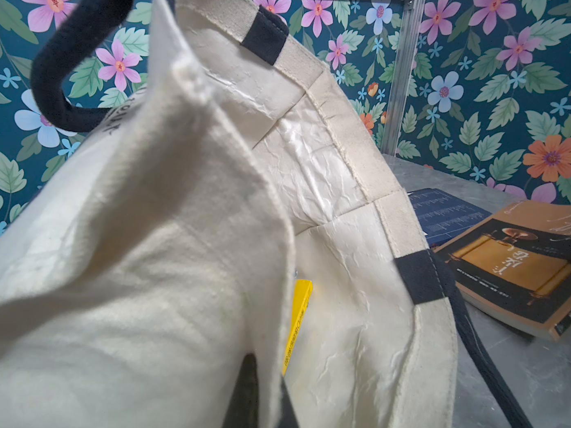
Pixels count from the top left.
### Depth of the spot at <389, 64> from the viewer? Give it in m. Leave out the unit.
0.765

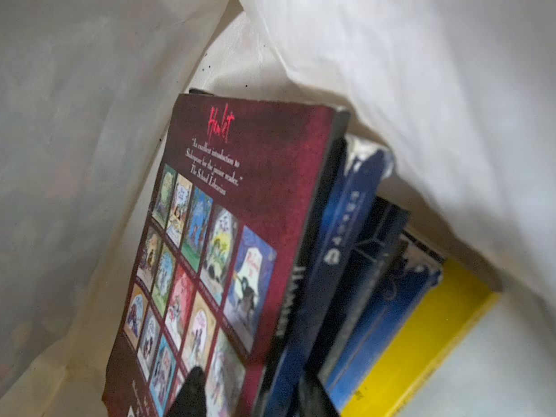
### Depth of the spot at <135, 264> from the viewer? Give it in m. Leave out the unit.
0.186

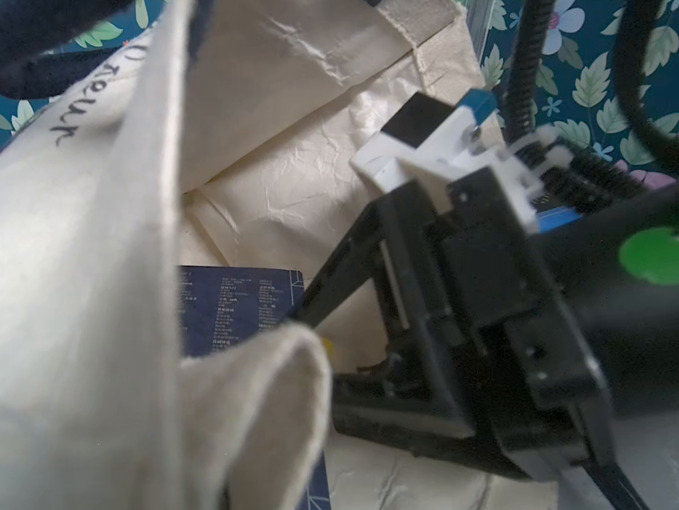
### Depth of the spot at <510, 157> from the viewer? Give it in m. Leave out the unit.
0.181

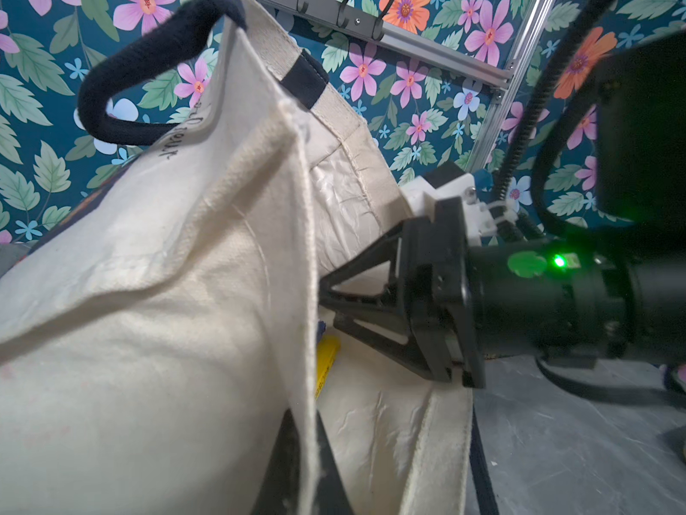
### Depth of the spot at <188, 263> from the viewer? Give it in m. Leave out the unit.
0.088

